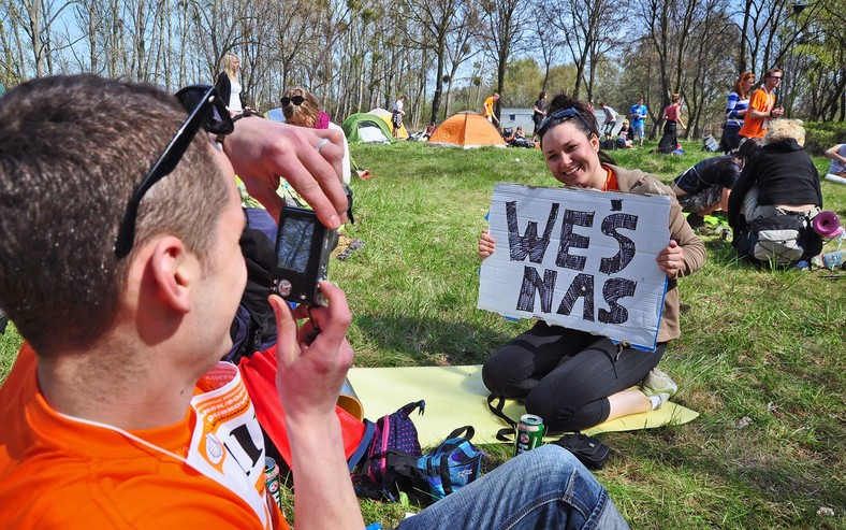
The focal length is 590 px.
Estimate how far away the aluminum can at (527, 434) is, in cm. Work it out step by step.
Opposite edges: (527, 413), (523, 453)
Real size ~ 18.4 cm
Size in the image = sqrt((527 - 523)**2 + (453 - 413)**2) = 40 px
Distance from the camera = focal length * real size / size in the image = 590 * 18.4 / 40 = 271.4 cm
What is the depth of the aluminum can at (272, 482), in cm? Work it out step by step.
Opposite edges: (274, 459), (277, 504)
Real size ~ 16.7 cm
Size in the image = sqrt((277 - 274)**2 + (504 - 459)**2) = 45 px
Distance from the camera = focal length * real size / size in the image = 590 * 16.7 / 45 = 219.0 cm
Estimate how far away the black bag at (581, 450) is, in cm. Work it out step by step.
Opposite edges: (562, 436), (604, 466)
Real size ~ 24.7 cm
Size in the image = sqrt((604 - 562)**2 + (466 - 436)**2) = 52 px
Distance from the camera = focal length * real size / size in the image = 590 * 24.7 / 52 = 280.2 cm
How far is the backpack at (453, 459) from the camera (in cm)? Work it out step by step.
Opposite edges: (423, 480), (481, 451)
Real size ~ 28.3 cm
Size in the image = sqrt((481 - 423)**2 + (480 - 451)**2) = 65 px
Distance from the camera = focal length * real size / size in the image = 590 * 28.3 / 65 = 256.9 cm
